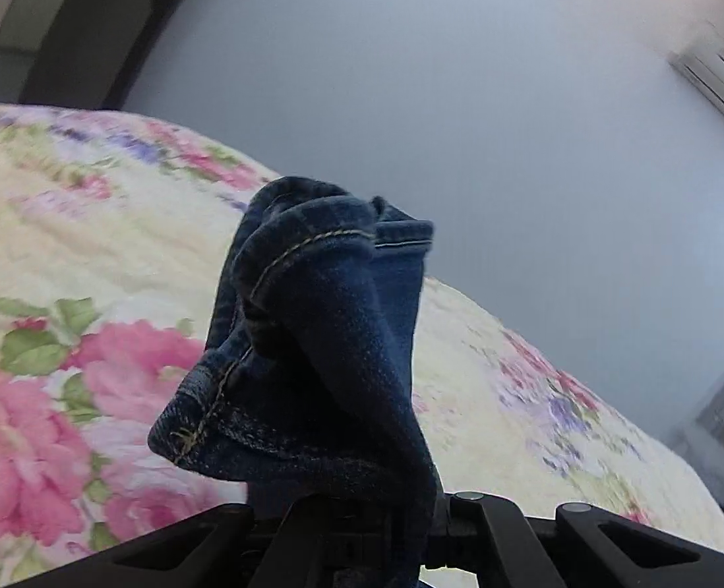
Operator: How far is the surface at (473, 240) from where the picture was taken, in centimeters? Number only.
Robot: 210.0
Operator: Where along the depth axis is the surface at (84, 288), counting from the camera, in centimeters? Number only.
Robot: 35.2
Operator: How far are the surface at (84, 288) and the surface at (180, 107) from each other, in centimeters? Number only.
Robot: 211.6
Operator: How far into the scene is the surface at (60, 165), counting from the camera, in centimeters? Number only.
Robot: 49.0
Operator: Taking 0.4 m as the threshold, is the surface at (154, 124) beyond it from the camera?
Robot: Yes.
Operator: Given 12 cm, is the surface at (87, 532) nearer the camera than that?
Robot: No.
